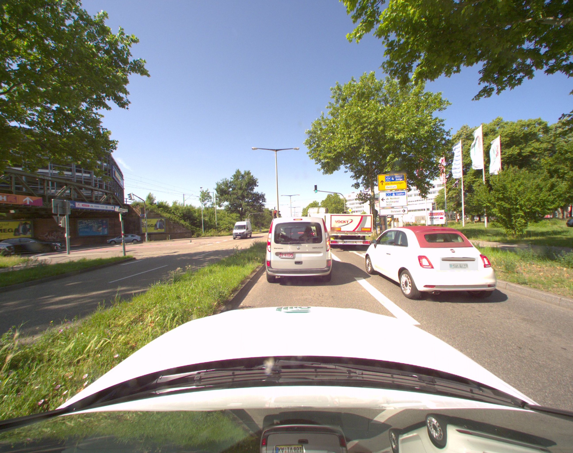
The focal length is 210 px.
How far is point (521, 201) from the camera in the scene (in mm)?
14004

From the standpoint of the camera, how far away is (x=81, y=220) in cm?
3393

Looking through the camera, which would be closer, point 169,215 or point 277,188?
point 277,188

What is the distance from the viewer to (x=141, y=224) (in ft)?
125

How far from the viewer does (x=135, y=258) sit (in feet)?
46.2

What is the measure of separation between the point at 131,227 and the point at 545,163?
52.7 metres

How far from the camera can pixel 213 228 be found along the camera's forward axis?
4819cm

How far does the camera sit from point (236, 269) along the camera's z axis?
6.10 m

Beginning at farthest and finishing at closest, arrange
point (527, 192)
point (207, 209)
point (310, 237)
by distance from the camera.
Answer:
point (207, 209)
point (527, 192)
point (310, 237)

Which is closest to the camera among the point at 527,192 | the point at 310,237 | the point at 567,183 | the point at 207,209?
the point at 310,237

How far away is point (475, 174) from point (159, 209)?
6278 centimetres

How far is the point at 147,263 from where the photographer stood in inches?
449

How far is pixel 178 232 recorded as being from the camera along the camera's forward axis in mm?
41390

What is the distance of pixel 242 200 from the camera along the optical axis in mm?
72732

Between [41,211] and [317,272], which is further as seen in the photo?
[41,211]

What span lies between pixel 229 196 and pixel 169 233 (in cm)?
3155

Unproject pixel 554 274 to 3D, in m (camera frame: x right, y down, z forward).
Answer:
(6.38, 1.18, 5.18)

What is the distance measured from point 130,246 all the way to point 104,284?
23.8 meters

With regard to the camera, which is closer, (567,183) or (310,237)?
(310,237)

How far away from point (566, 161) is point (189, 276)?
27455 millimetres

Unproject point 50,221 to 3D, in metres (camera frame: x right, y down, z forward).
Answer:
(-36.26, -0.48, 32.39)

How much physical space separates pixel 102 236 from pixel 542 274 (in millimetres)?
47956

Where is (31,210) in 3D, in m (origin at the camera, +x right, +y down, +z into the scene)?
(-35.40, -2.03, 29.31)
